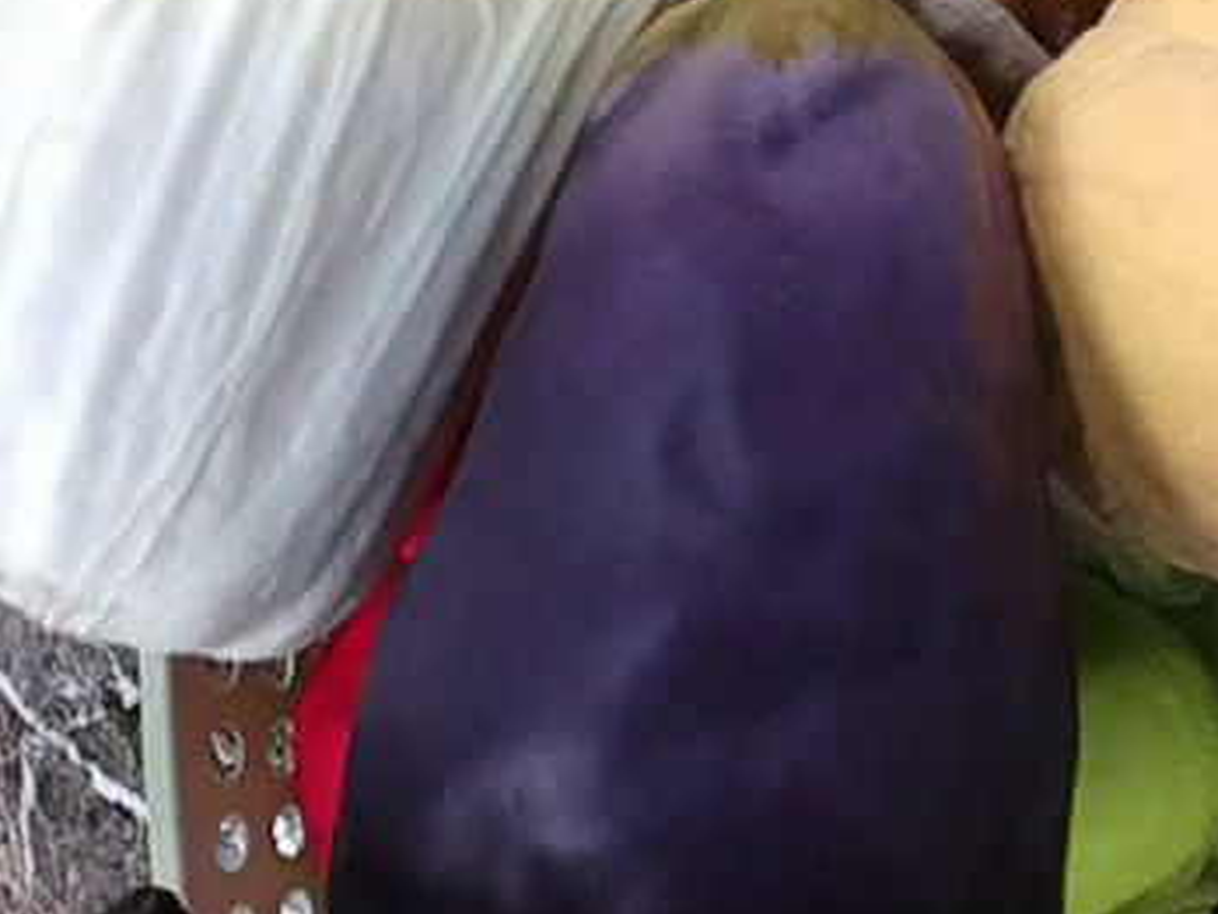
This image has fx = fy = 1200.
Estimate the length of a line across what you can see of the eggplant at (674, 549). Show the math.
Real span ≈ 5.7 cm
Endpoints: (434, 527), (1064, 587)
Apparent span = √((1064 − 434)² + (587 − 527)²) = 633 px
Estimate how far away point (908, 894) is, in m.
0.089
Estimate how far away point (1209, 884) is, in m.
0.175
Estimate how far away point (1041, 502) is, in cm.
10.4
